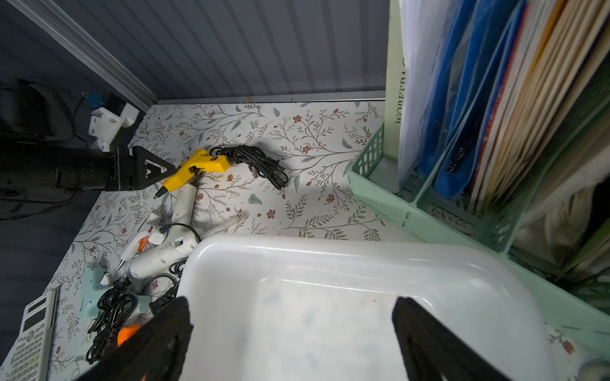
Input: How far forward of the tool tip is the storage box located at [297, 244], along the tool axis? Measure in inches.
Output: 4.3 in
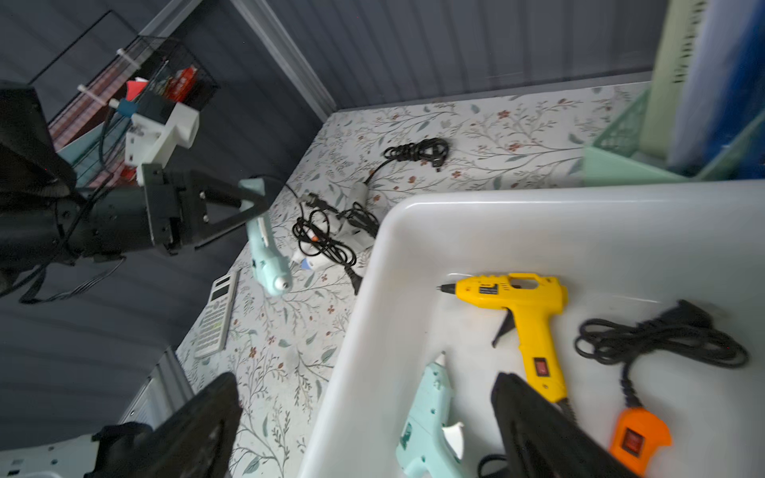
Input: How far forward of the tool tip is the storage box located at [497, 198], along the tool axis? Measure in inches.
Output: 6.8 in
